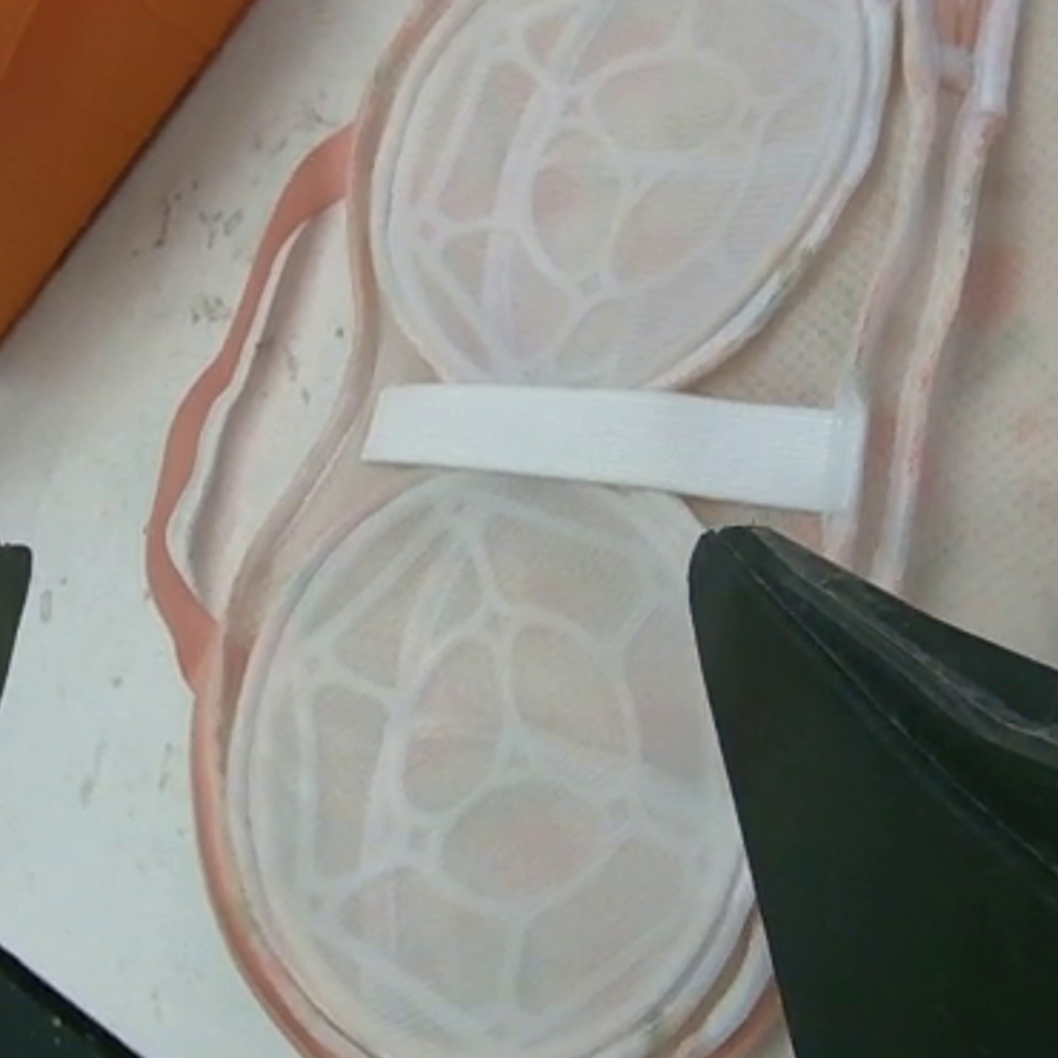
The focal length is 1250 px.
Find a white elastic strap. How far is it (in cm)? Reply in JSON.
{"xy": [656, 441], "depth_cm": 28.7}
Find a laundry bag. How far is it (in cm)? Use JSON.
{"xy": [1045, 278], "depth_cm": 26.6}
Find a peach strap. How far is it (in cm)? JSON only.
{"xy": [318, 184], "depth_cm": 41.5}
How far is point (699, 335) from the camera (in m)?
0.294
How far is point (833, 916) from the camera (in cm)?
10.5
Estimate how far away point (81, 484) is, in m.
0.458
